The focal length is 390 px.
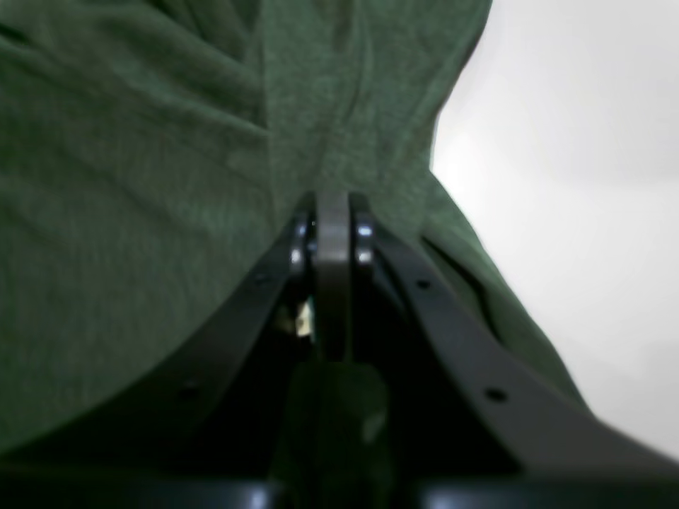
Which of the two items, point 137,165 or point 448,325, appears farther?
point 137,165

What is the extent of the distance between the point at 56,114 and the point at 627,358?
0.235 meters

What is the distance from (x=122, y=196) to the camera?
15.6 cm

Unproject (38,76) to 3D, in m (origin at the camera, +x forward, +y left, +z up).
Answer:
(0.155, 0.121, 0.072)

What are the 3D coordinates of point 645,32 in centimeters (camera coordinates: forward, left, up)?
(13.0, -10.4, 7.6)

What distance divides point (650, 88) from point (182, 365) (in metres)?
0.166

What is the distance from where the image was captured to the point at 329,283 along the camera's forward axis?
0.092 m

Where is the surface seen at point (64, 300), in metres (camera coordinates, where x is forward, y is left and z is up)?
(0.163, 0.116, -0.019)

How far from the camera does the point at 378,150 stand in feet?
0.418

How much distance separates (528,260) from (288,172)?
9.0cm

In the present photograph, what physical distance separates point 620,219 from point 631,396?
0.204 ft

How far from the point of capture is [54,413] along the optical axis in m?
0.164

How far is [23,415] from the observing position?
16.6 centimetres

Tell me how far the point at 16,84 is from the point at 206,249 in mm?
107

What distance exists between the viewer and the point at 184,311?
15.6 centimetres

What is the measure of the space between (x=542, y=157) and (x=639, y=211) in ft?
0.122

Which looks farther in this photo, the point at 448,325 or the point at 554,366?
the point at 554,366

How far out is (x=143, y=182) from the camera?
0.489ft

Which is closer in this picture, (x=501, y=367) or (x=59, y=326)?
(x=501, y=367)

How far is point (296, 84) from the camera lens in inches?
5.07

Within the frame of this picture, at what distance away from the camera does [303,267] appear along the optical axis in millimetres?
93
